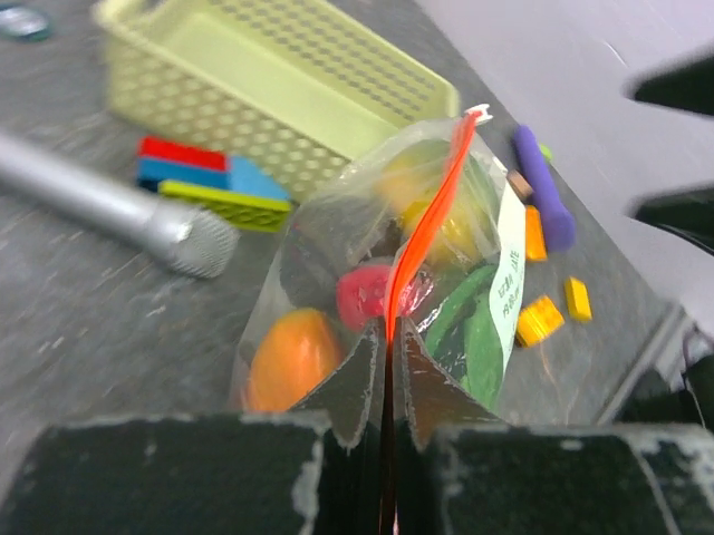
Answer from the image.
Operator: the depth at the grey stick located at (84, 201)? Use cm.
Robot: 32.5 centimeters
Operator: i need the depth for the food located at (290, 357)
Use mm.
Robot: 173 millimeters
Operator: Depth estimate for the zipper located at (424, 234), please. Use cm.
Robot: 16.3 centimeters
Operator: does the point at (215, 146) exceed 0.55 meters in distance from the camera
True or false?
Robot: false
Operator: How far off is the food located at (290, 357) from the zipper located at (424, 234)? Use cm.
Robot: 6.4 centimeters
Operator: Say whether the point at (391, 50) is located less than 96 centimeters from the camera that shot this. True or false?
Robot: true
